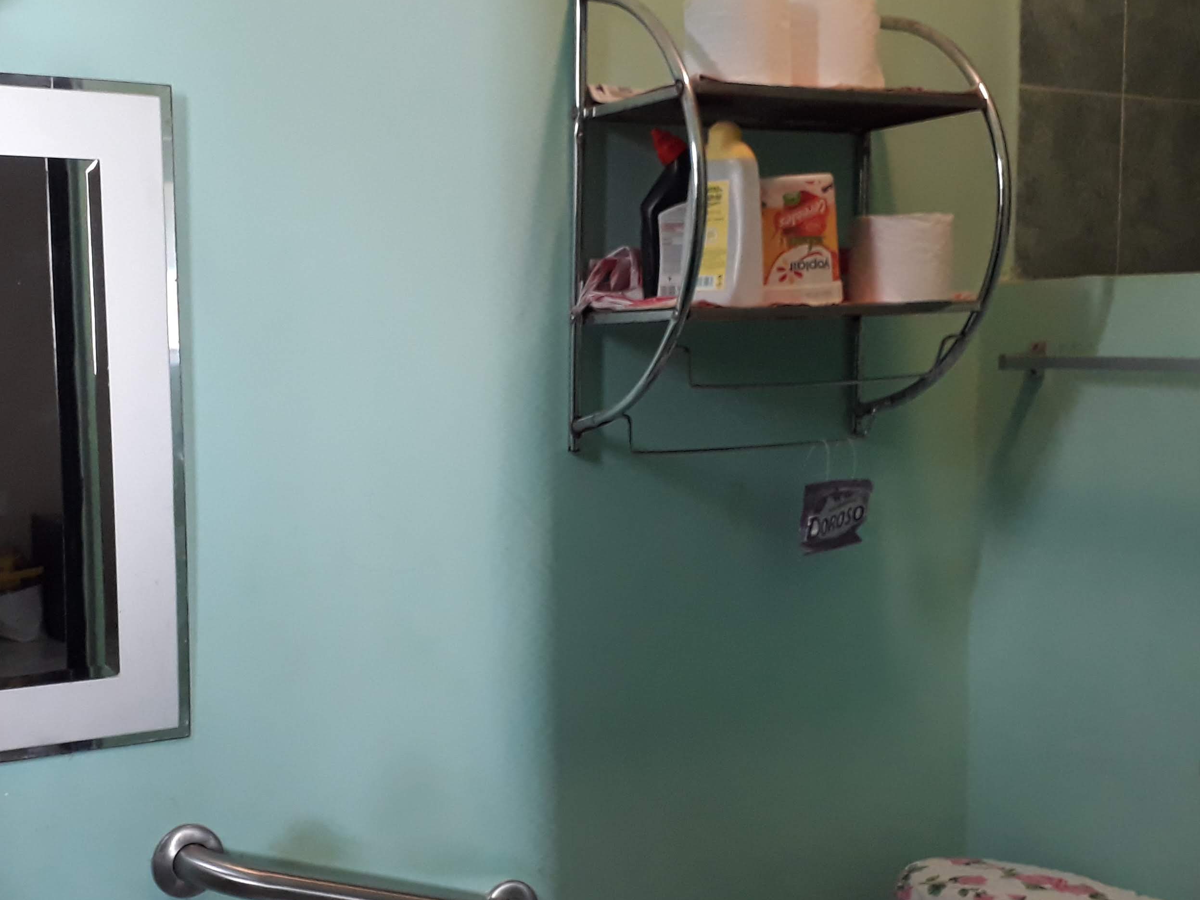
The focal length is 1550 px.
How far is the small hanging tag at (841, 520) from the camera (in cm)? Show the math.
Edges: (836, 480), (836, 548)
Real size ≈ 8.5 cm
Size in pixels = 548 - 480 = 68 px
Depth = focal length * real size / size in pixels = 1550 * 8.5 / 68 = 193.8 cm
